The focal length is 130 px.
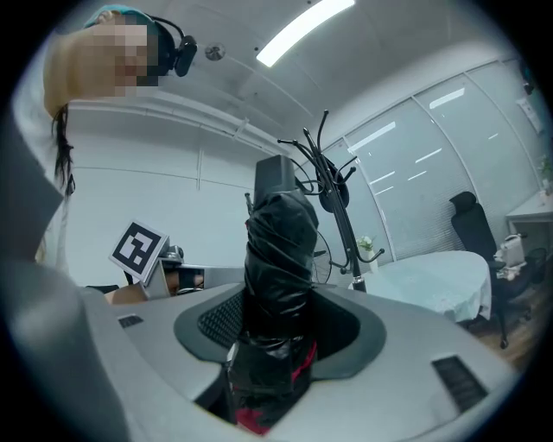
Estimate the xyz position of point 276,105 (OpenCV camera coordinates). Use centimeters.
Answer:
(-2.0, -211.8, 198.7)

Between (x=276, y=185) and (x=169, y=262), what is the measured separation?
0.517ft

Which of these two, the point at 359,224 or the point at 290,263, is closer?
the point at 290,263

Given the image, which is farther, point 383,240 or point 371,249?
point 383,240

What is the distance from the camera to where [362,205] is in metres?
1.38

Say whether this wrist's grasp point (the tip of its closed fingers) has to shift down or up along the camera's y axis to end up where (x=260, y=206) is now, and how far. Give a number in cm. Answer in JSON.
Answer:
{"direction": "up", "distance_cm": 6.2}

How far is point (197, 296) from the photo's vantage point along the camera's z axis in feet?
0.22

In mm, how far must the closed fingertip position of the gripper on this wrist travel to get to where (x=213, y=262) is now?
1411

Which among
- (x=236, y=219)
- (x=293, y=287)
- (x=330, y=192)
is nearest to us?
(x=293, y=287)

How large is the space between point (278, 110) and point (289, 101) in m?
0.27

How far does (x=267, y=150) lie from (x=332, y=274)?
6.961 feet

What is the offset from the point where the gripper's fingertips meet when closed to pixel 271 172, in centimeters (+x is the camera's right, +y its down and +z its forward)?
(0.2, -9.6, 0.9)

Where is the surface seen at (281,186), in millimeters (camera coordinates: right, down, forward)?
(3, -27, 107)

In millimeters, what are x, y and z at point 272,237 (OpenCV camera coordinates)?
(-3, 14, 92)

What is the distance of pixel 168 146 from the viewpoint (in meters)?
1.26

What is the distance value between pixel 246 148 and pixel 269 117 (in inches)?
26.89

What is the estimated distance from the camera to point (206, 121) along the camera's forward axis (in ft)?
4.37

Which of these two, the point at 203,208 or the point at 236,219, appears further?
the point at 236,219

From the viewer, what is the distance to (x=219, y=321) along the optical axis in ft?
0.20

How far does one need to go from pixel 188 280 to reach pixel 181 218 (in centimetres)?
138.1

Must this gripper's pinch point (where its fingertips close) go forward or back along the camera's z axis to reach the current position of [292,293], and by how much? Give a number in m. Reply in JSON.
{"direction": "back", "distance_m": 0.019}

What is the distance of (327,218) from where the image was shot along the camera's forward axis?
1708mm

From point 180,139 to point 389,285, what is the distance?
8.892ft

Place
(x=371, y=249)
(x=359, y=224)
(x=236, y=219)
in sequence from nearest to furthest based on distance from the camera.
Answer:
(x=371, y=249) < (x=359, y=224) < (x=236, y=219)

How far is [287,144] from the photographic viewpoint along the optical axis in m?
2.09

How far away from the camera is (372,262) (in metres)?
1.03

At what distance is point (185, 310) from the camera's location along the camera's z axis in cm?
5.0
